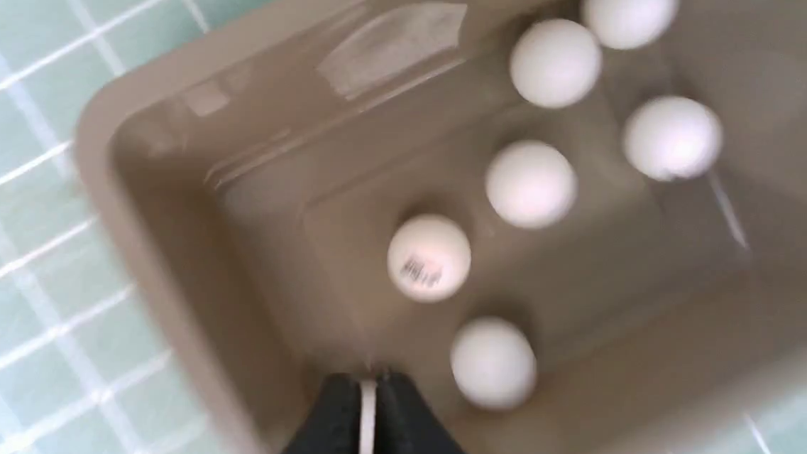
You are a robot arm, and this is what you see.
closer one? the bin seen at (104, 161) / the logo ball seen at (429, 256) bin
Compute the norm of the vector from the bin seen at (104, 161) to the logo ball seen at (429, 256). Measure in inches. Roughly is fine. 6
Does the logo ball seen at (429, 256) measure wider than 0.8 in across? Yes.
